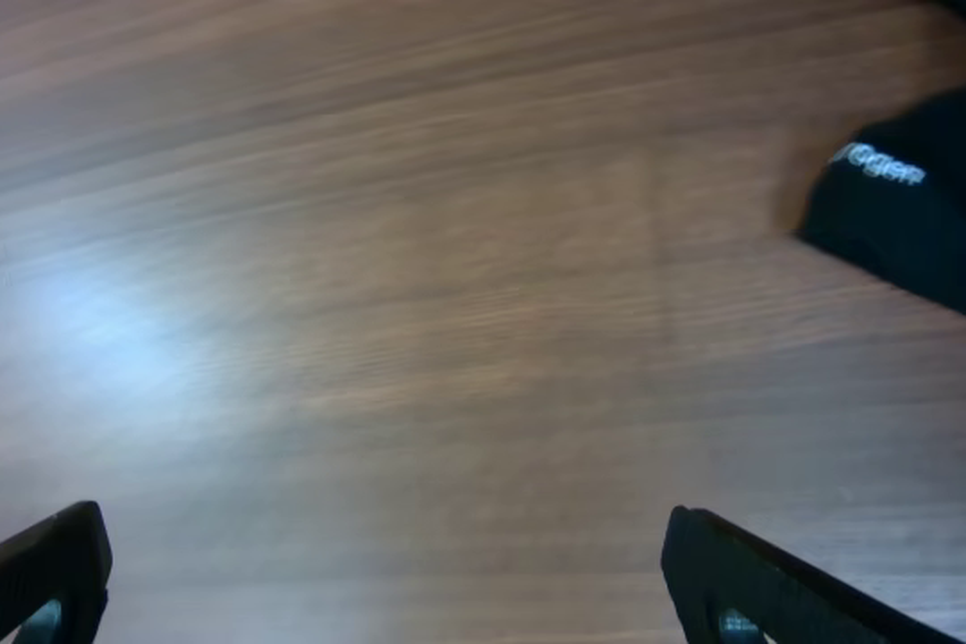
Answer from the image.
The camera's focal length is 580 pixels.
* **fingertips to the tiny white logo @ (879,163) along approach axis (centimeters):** 17.0
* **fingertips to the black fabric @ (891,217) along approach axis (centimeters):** 16.4
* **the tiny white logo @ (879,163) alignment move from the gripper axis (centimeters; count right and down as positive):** (+19.6, -3.2)
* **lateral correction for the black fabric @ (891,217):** right
